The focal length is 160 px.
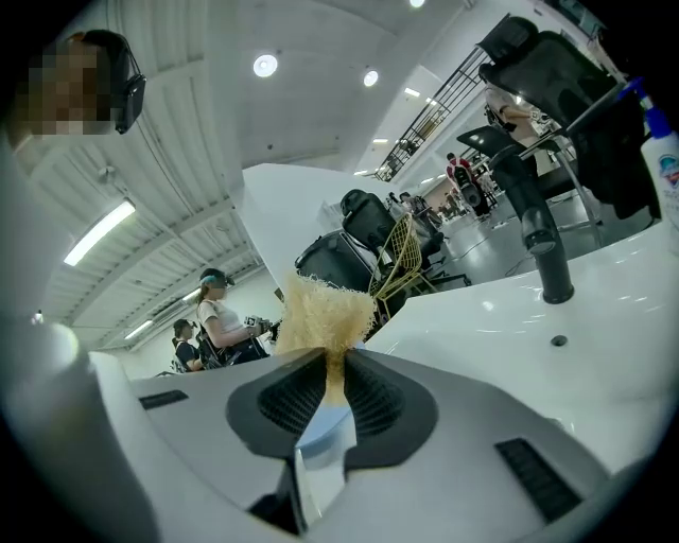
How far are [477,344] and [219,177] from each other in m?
2.821

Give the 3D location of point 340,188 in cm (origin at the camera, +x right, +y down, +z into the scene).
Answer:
(3.9, -182.7, 336.9)

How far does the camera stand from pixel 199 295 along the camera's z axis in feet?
3.489

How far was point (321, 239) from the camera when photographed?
1.495 m

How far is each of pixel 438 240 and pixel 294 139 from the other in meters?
5.862

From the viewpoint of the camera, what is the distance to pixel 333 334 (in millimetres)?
103

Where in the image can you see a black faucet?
(536,234)

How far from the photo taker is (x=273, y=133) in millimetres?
3869

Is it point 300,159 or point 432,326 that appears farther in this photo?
point 300,159

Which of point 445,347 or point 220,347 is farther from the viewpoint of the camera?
point 220,347

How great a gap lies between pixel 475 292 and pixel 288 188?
3391mm

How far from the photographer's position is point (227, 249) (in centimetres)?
346.5

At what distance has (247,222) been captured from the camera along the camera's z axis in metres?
1.745

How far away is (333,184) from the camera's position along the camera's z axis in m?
3.355

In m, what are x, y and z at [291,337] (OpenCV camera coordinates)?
(-0.038, 0.055, 0.120)

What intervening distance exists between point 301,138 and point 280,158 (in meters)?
1.057

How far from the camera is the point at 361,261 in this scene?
154.0 centimetres

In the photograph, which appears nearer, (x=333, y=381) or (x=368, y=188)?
(x=333, y=381)

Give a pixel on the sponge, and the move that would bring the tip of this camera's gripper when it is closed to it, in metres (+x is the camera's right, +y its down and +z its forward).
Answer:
(320, 314), offset (-0.005, -0.023, -0.001)
